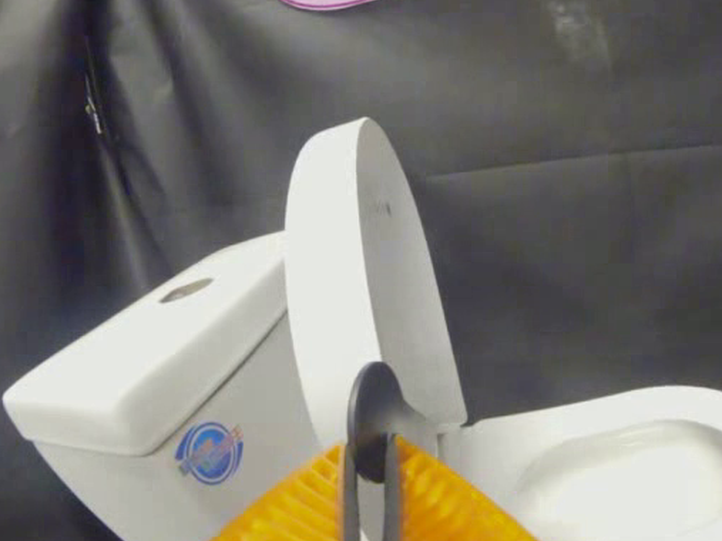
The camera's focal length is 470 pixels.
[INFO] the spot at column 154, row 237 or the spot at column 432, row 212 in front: the spot at column 154, row 237
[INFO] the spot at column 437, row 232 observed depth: 727 millimeters
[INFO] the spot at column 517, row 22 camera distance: 584 millimeters
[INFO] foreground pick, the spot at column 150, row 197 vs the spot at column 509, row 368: the spot at column 150, row 197
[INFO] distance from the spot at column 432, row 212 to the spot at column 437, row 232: 38 millimeters
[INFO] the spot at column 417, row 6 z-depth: 605 millimeters
